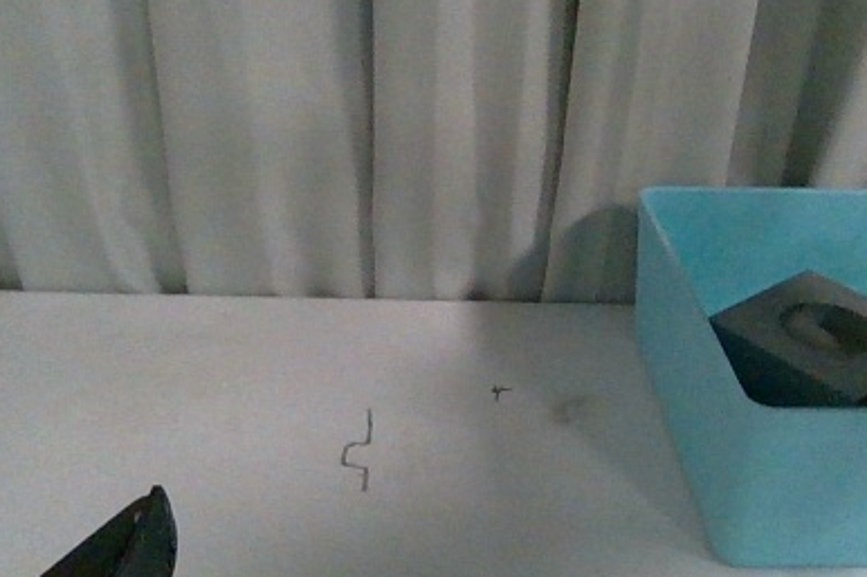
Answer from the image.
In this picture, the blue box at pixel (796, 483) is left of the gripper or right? right
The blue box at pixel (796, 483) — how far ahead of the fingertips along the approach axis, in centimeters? 23.0
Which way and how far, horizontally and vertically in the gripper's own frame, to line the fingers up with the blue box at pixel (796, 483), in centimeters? 15.0 right / 19.4 down
